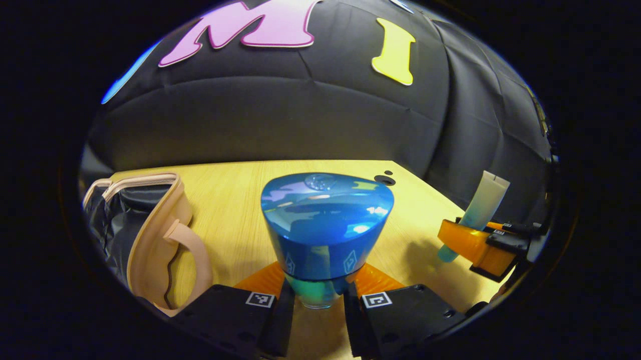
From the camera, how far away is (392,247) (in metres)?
0.19

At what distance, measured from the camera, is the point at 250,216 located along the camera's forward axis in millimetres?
215

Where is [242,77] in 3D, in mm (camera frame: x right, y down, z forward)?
(-154, -238, 224)

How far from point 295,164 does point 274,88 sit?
212 millimetres

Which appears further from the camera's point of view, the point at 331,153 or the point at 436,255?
the point at 331,153

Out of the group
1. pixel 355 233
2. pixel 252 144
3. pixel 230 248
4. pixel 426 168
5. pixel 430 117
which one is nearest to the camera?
pixel 355 233

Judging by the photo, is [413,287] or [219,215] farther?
[219,215]

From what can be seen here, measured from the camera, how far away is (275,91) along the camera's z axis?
0.885 feet

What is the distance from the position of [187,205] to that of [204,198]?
7.5 cm

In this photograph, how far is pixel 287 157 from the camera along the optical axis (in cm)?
39.5

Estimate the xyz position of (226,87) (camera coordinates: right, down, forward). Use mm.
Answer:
(-188, -219, 227)

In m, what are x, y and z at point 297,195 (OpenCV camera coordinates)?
(-0.008, 0.005, 0.061)

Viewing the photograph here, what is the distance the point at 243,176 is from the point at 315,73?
0.969 feet

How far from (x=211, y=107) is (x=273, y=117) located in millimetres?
145

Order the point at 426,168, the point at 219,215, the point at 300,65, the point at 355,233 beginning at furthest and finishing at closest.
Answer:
the point at 426,168, the point at 300,65, the point at 219,215, the point at 355,233

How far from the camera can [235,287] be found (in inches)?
2.80

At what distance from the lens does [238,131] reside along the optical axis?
307 mm

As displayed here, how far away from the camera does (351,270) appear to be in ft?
0.21

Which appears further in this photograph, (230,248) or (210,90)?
(210,90)

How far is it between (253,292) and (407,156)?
58.2cm

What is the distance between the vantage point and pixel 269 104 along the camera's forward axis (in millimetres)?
287

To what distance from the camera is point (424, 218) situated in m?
0.25

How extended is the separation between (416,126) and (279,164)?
0.45 meters
